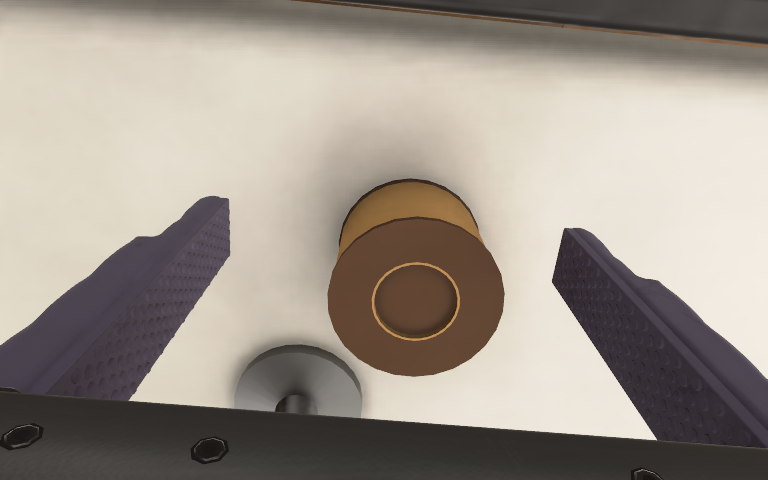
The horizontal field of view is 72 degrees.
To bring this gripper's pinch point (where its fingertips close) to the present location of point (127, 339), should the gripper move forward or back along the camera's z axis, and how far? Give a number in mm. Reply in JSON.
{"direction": "back", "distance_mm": 85}

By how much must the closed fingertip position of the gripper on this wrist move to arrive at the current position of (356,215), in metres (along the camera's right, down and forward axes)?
(-0.017, -0.012, 0.035)

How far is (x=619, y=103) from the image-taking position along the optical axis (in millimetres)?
244

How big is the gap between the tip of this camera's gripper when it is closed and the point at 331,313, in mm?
40

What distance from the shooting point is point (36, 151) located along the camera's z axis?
9.96 inches

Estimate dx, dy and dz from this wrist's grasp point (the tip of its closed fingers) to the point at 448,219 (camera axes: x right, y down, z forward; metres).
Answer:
(0.021, -0.009, 0.004)

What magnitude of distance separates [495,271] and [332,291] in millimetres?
66

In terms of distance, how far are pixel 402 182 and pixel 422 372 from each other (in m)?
0.089

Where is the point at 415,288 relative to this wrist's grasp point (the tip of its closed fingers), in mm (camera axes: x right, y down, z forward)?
(8, 19, 8)

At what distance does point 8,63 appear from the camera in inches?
9.38

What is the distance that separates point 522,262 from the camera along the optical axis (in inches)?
10.79

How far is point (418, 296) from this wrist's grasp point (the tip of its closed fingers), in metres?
0.026

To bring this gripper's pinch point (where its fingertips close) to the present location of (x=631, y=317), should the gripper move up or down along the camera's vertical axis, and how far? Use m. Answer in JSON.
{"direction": "down", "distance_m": 0.021}

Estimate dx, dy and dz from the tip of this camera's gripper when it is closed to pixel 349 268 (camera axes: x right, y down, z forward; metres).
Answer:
(-0.018, 0.011, 0.001)

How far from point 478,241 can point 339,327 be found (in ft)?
0.220

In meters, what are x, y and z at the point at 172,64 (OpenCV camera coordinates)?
(-0.095, -0.079, 0.238)

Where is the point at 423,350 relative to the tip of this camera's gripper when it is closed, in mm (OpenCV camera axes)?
(12, 46, 15)

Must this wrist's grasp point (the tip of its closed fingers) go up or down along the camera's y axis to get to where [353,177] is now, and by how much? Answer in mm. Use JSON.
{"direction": "up", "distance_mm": 31}

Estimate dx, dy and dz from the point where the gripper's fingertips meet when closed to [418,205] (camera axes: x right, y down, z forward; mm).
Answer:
(10, -15, 13)

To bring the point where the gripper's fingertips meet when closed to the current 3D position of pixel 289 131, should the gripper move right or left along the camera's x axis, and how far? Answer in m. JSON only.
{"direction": "left", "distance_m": 0.049}
